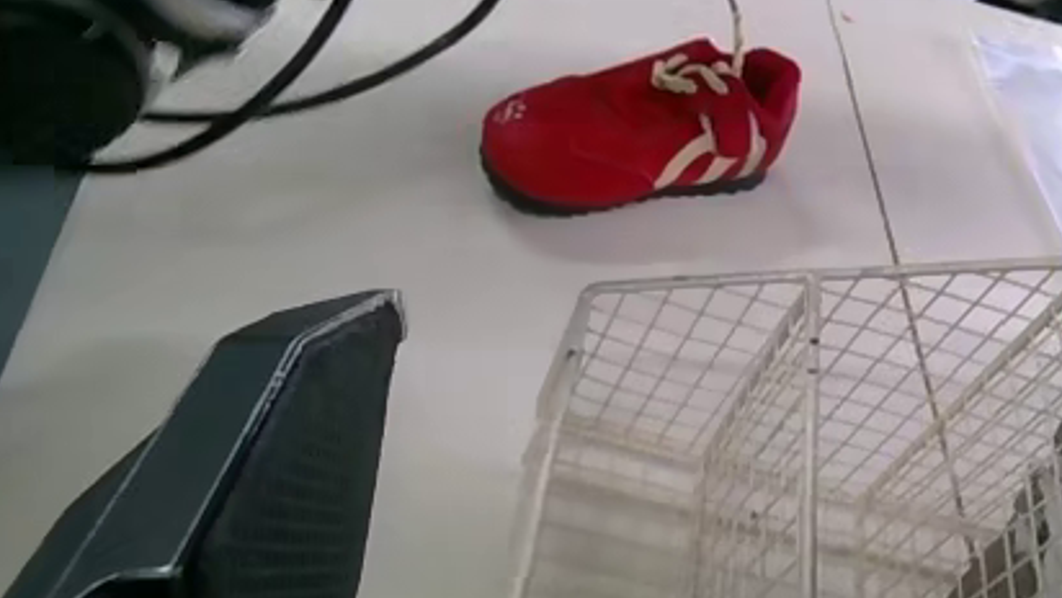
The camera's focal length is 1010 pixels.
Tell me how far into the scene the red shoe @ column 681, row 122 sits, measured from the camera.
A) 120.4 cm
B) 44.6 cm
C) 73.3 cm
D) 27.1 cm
B) 44.6 cm
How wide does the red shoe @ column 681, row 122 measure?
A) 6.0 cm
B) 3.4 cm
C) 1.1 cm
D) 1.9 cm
A) 6.0 cm
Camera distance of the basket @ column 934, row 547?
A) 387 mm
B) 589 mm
A) 387 mm
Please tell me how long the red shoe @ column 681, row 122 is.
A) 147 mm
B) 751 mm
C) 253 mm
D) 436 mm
A) 147 mm
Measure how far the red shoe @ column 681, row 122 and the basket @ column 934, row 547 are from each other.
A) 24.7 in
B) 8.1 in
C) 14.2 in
B) 8.1 in
